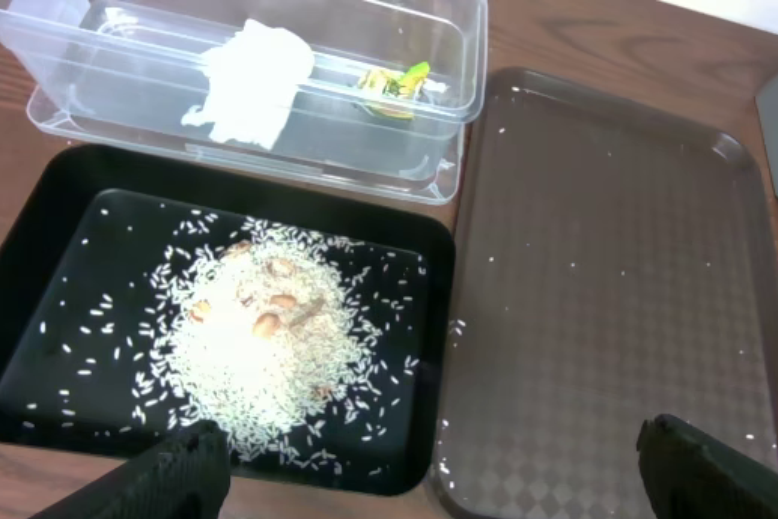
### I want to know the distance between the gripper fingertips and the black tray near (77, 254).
approximately 33.2 centimetres

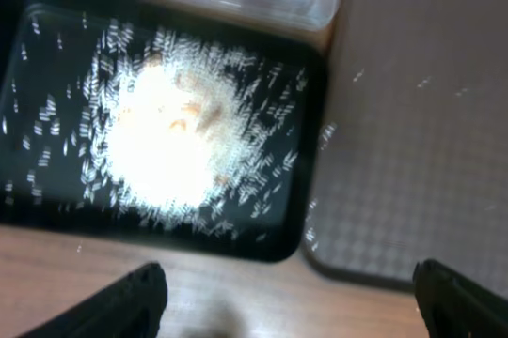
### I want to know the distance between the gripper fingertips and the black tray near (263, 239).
approximately 18.4 centimetres

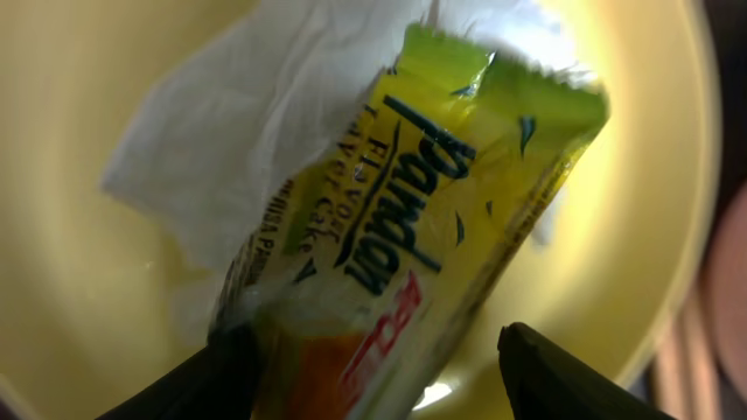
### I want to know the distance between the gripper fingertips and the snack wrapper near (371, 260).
approximately 3.0 centimetres

